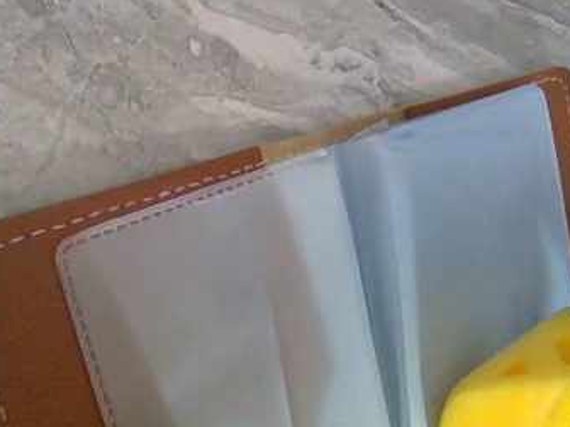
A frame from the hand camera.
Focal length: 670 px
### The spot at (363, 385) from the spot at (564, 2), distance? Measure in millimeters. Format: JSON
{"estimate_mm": 122}

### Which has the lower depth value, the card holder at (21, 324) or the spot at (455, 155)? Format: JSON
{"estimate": "card holder at (21, 324)"}

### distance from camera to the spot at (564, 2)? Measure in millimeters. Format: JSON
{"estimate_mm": 189}

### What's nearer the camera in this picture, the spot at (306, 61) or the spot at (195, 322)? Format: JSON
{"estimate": "spot at (195, 322)"}

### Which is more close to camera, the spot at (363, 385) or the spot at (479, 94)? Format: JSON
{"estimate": "spot at (363, 385)"}

